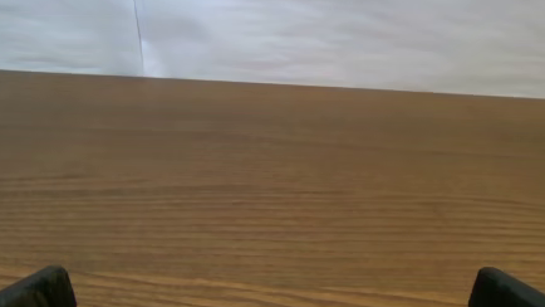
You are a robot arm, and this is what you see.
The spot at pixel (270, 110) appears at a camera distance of 56.6 cm.
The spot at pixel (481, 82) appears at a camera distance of 62.7 cm.
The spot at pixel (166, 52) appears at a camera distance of 62.5 cm.
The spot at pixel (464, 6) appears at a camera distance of 56.8 cm.
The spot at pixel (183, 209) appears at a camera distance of 38.5 cm.
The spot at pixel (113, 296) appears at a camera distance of 29.8 cm.
